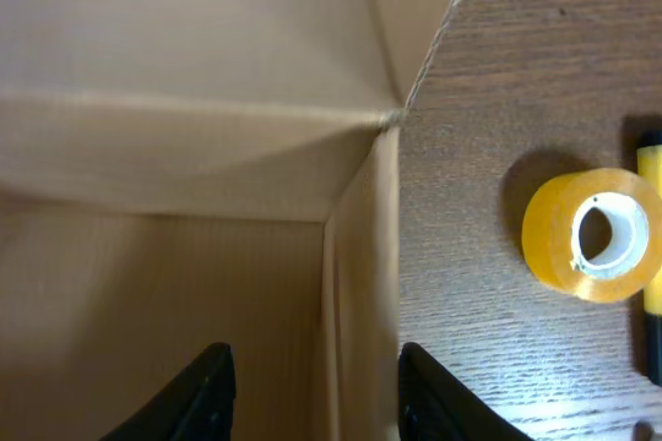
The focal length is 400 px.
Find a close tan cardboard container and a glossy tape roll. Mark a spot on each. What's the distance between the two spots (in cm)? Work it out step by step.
Close tan cardboard container: at (123, 271), depth ≈ 16.9 cm
Glossy tape roll: at (600, 277), depth ≈ 16.5 cm
Gap in the image plane ≈ 20.1 cm
Depth gap = 16.9 - 16.5 = 0.4 cm
Total distance = sqrt(gap in the image plane^2 + depth gap^2) = sqrt(20.1^2 + 0.4^2) = 20.1 cm
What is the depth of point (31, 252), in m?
0.167
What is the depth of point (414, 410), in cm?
7.8
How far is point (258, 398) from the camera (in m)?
0.172
